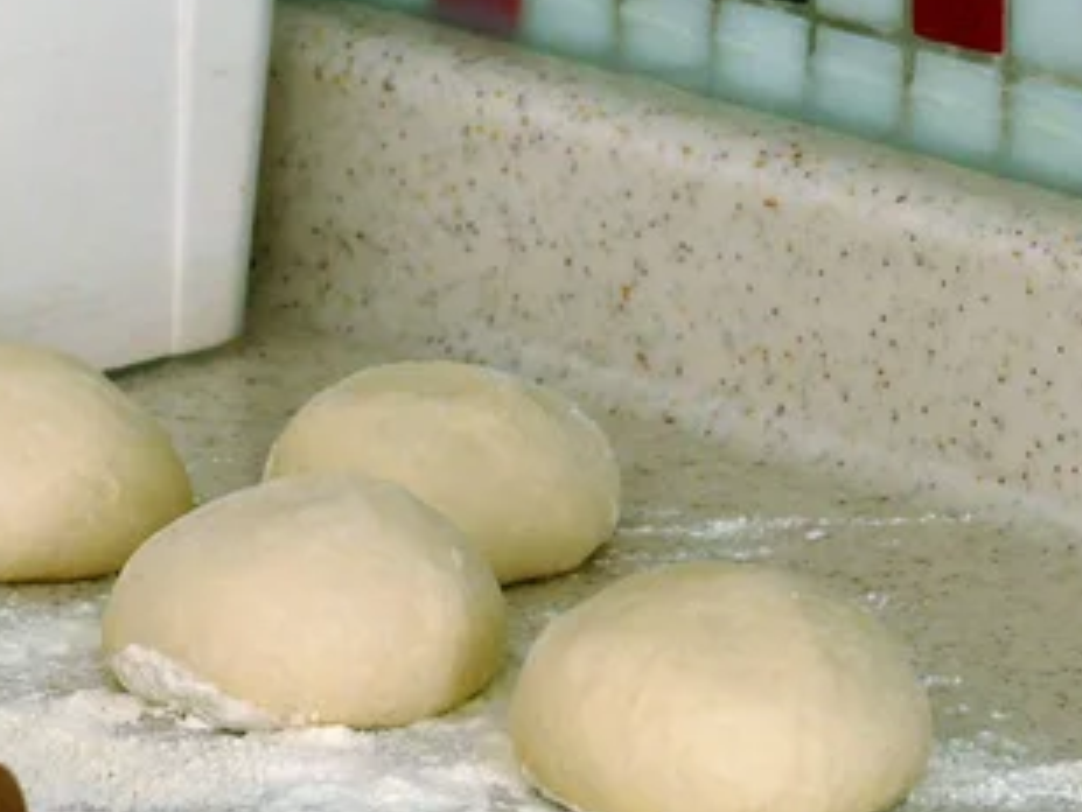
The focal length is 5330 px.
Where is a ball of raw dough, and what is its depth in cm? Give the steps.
Location: (719, 708)
Edges: (516, 698), (926, 719)
Size in pixels = √((926 − 516)² + (719 − 698)²) = 411 px
True size ≈ 7.8 cm
Distance = focal length × true size ÷ size in pixels = 5330 × 7.8 ÷ 411 = 101.2 cm
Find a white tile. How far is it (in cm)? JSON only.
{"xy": [1059, 8], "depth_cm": 115.7}
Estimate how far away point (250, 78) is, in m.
1.249
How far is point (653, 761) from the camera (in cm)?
101.0
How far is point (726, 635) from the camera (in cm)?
102.4
